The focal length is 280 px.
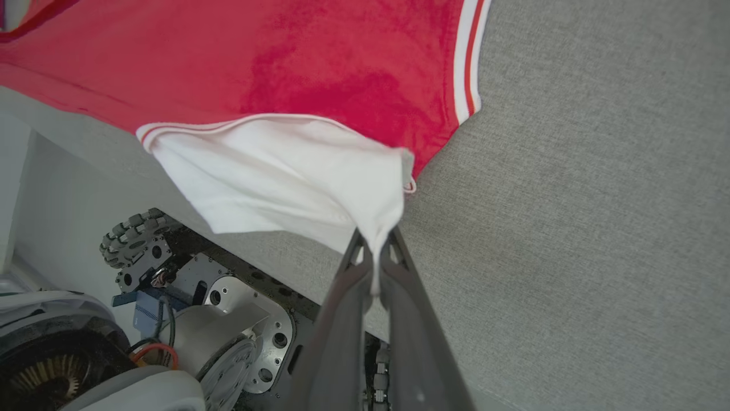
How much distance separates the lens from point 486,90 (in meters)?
0.17

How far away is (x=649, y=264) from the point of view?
154mm

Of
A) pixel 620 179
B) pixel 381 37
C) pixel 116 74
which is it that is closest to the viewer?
pixel 620 179

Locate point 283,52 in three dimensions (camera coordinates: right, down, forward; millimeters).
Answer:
(-58, -110, 201)

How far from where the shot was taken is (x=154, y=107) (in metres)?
0.23

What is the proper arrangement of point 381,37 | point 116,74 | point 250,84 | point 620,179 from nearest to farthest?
point 620,179, point 381,37, point 250,84, point 116,74

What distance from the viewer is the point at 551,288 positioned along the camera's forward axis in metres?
0.17

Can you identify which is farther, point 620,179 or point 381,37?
point 381,37

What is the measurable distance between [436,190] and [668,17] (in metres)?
0.17

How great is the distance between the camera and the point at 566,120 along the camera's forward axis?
16.0cm

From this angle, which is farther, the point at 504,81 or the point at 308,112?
the point at 308,112

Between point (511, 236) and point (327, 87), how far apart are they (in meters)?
0.16

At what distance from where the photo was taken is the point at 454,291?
183 mm

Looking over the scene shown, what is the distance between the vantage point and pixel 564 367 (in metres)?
0.17

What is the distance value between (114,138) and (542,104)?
344mm

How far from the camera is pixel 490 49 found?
6.58 inches

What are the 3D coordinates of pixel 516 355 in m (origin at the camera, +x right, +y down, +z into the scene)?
(0.098, 0.097, 0.178)

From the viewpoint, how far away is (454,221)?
179 mm

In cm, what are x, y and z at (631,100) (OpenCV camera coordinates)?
(15.1, -6.0, 15.2)

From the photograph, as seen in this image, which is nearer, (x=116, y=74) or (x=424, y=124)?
(x=424, y=124)

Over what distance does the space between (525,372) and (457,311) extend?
5.7 cm

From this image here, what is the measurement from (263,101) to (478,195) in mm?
165

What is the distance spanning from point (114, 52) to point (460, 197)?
12.53 inches
